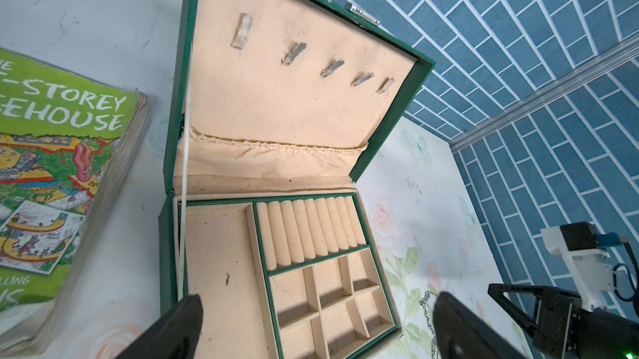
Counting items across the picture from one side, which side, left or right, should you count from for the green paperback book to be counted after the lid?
right
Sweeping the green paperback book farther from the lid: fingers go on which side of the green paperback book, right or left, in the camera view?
right
